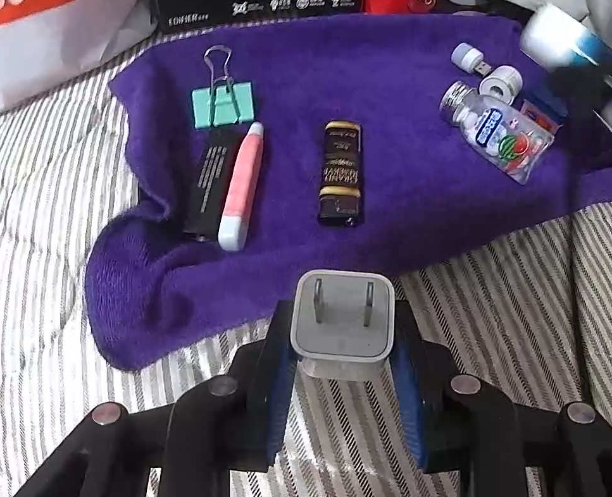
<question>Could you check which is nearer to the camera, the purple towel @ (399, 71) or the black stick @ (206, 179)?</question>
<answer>Weighing the purple towel @ (399, 71) against the black stick @ (206, 179) for camera distance, the nearer is the black stick.</answer>
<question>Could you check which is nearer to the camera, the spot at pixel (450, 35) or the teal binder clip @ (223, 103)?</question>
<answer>Weighing the spot at pixel (450, 35) against the teal binder clip @ (223, 103) for camera distance, the nearer is the teal binder clip @ (223, 103).</answer>
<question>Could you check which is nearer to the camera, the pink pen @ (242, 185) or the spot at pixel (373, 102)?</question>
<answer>Weighing the pink pen @ (242, 185) against the spot at pixel (373, 102) for camera distance, the nearer is the pink pen @ (242, 185).</answer>
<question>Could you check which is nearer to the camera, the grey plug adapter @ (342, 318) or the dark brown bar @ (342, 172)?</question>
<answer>Weighing the grey plug adapter @ (342, 318) against the dark brown bar @ (342, 172) for camera distance, the nearer is the grey plug adapter.</answer>
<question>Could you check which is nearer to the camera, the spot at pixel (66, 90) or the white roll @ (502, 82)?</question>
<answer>Weighing the spot at pixel (66, 90) against the white roll @ (502, 82) for camera distance, the nearer is the white roll @ (502, 82).</answer>
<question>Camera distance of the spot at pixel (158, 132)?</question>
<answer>Measured from the camera, the spot at pixel (158, 132) is 0.217 meters away.</answer>
